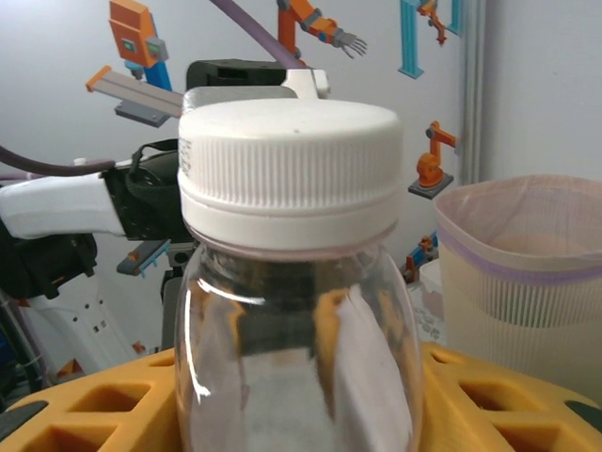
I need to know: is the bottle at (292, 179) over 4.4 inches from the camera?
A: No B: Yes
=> A
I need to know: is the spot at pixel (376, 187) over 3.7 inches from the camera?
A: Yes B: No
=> B
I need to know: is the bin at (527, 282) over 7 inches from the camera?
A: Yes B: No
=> A
